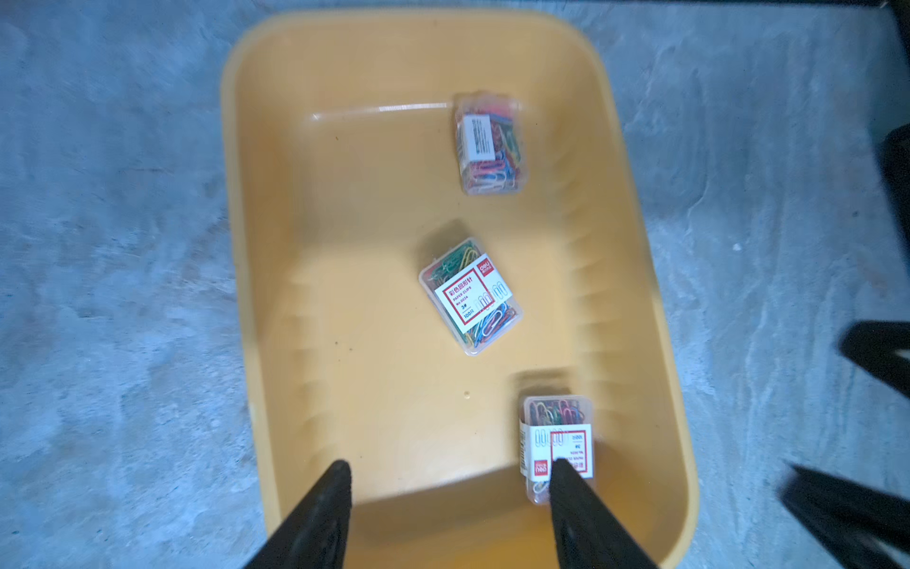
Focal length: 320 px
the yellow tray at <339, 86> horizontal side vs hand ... Left
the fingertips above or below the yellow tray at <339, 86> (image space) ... Below
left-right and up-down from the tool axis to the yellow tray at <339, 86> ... 8.3 cm left / 10.9 cm up
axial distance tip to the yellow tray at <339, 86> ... 21.9 cm
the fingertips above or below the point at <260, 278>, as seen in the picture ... Below
